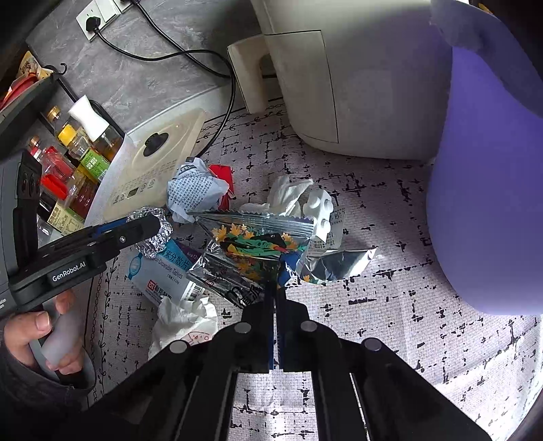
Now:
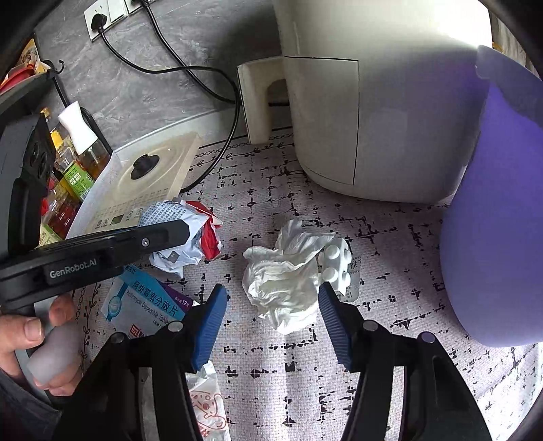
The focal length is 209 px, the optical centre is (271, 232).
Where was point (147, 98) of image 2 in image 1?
[152, 83]
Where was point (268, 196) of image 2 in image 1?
[265, 159]
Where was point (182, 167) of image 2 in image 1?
[188, 141]
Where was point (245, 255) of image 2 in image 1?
[240, 210]
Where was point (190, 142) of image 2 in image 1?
[196, 118]
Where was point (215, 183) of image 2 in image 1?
[219, 151]
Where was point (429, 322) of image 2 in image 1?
[414, 276]
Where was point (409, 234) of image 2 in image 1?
[397, 189]
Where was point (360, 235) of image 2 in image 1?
[348, 189]
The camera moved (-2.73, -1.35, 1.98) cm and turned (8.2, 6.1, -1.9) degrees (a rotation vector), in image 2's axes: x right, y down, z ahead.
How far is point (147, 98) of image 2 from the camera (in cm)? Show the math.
Match in image 1: (152, 83)
Lens distortion: too large to triangulate
Estimated depth ≈ 26.5 cm
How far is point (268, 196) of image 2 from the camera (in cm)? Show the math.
Match in image 1: (265, 159)
Lens distortion: small
With the camera's turn undone = (265, 159) rotated by (-8.2, -6.1, 1.9) degrees = (245, 190)
Disparity in x = 245 - 268 = -23 px
Pixels from centre = 245 - 271 = -26 px
Depth = (focal length * move right - pixels from centre * move ahead) / disparity = (209 * (-2.73) - (-26) * 1.98) / (-23) = (-570.57 - (-51.48)) / (-23) = -519.09 / (-23) = 22.6 cm
